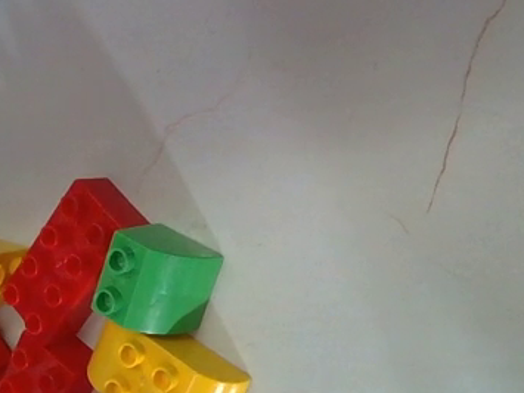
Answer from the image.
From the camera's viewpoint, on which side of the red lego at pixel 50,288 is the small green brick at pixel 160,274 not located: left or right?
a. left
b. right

a

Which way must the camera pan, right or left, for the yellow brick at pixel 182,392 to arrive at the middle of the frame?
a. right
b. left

b

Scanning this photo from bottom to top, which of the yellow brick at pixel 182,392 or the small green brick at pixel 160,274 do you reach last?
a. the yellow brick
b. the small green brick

b

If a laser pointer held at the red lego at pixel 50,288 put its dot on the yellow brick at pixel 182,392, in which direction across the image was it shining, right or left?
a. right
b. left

a

